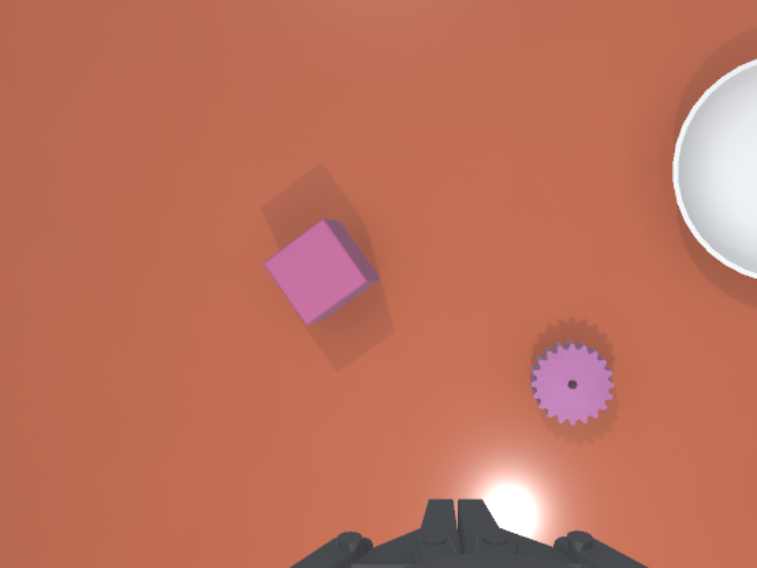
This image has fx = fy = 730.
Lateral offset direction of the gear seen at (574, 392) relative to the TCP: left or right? right
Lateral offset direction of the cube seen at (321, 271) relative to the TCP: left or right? left
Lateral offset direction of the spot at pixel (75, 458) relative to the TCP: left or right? left
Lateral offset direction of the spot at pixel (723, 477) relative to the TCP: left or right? right
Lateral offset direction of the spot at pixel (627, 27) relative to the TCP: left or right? right
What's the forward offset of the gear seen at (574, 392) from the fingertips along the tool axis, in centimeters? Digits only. 28.3
